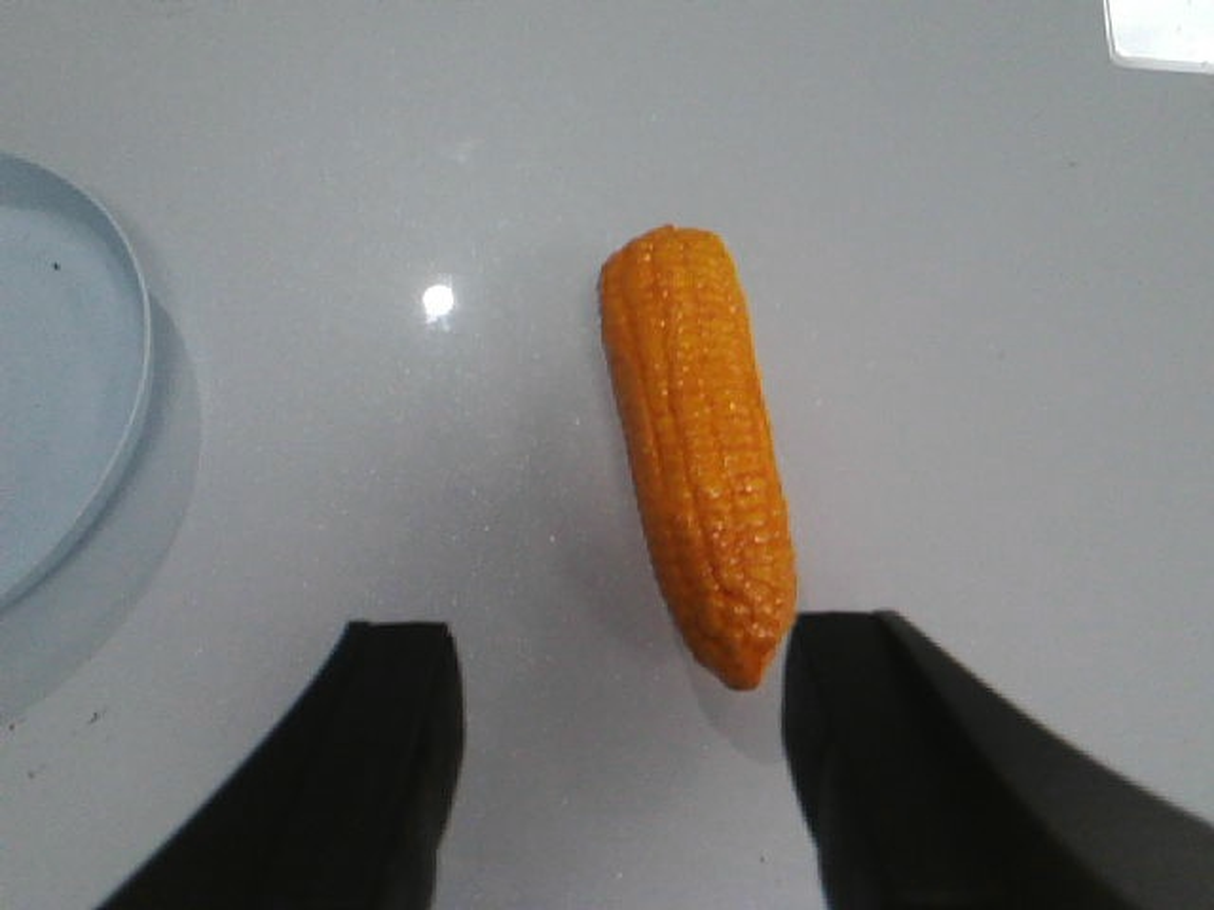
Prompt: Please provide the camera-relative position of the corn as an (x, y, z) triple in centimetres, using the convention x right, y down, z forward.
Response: (2.1, -3.1, 26.4)

